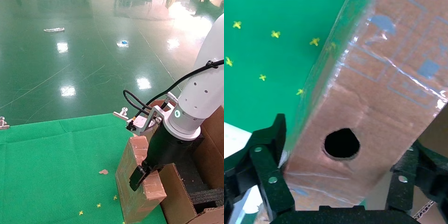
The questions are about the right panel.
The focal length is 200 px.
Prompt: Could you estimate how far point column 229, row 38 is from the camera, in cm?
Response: 30.9 cm from the camera.

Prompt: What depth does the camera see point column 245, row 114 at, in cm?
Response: I'd say 37.7 cm.

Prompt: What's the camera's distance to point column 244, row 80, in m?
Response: Maybe 0.343 m.

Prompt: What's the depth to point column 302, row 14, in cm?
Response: Looks like 28.8 cm.

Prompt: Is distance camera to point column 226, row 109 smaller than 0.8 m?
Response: Yes

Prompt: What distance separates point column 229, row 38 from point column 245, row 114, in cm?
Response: They're about 14.0 cm apart.

